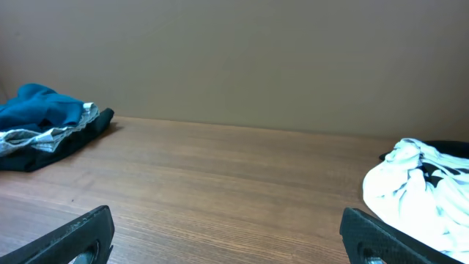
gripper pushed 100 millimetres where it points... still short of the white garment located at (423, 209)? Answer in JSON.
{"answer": true}
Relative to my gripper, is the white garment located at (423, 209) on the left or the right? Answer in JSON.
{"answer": "right"}
